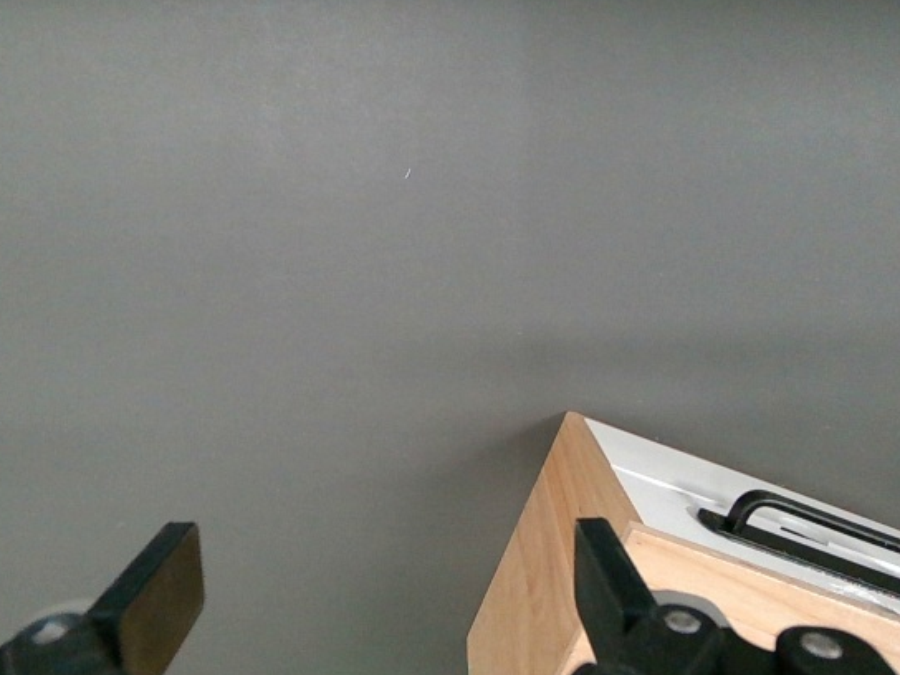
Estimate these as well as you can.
> Is the target, the black bar handle, left or right of where the fingers are?
Options: right | left
right
> How far forward, along the gripper's axis, is the black bar handle from the tips of the jaws?
Options: 259 millimeters | 561 millimeters
259 millimeters
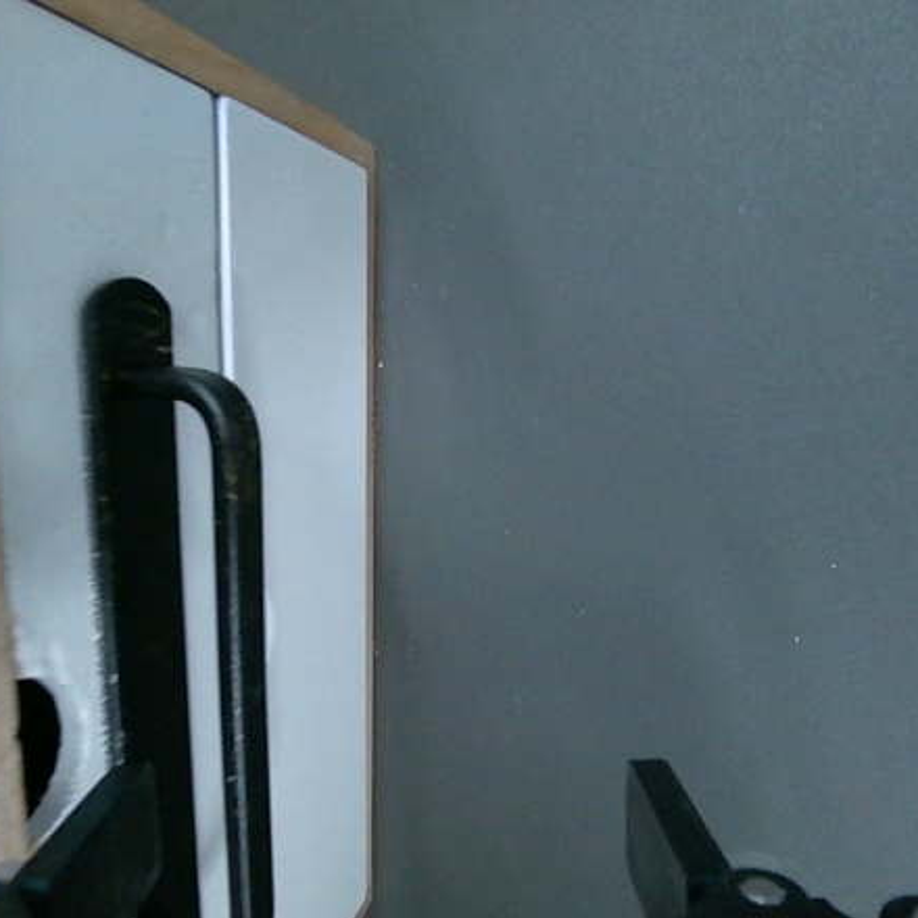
> Is the target, the handle at (134, 395), left or right of where the fingers are?
Options: left | right
left
> How far forward, along the gripper's axis, is the handle at (134, 395) from the tips of the jaws?
Options: 21 millimeters | 34 millimeters
34 millimeters
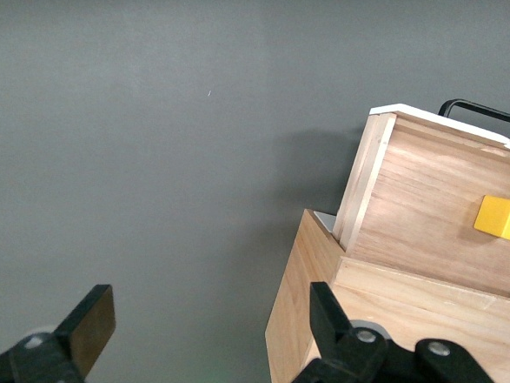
> Is the target, the block at (493, 218), left or right of where the fingers are?
Options: left | right
right
> How far forward, along the gripper's axis, is the black bar handle from the tips of the jaws?
Options: 264 millimeters | 896 millimeters | 487 millimeters
264 millimeters
